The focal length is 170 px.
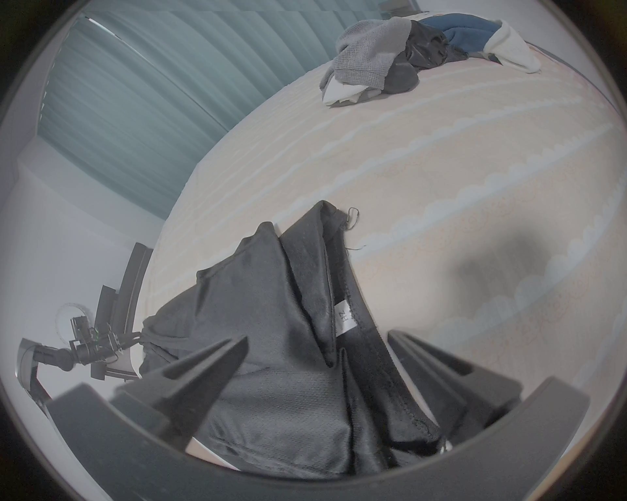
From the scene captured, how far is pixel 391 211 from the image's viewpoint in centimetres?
12.4

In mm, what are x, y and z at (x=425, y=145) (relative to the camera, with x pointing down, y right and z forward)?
(-101, 108, 128)

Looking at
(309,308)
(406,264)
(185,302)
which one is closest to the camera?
(406,264)

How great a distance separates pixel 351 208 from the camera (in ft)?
0.474

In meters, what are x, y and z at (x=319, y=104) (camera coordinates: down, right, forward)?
(-0.317, 0.014, 0.297)

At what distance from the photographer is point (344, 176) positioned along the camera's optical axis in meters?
0.164

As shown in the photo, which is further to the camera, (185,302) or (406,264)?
(185,302)

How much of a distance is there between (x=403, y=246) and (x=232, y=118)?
5.479 feet

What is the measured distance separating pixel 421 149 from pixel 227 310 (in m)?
0.259

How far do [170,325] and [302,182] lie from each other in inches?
14.04

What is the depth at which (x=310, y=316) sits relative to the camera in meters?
0.121

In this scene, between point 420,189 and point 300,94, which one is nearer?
point 420,189

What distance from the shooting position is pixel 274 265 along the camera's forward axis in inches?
6.16

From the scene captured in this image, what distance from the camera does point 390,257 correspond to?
112mm

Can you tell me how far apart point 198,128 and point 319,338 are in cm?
184.4

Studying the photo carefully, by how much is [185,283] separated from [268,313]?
256 mm

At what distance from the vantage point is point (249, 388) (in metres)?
0.115

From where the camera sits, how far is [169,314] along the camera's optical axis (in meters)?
0.272

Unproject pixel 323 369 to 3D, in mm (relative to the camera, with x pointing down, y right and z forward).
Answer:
(78, 7, 98)

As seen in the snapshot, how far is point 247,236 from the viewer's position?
8.35 inches

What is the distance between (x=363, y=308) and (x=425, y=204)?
0.089 m

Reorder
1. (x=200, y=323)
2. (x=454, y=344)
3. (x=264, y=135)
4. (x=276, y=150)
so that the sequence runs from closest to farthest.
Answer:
(x=454, y=344) < (x=200, y=323) < (x=276, y=150) < (x=264, y=135)
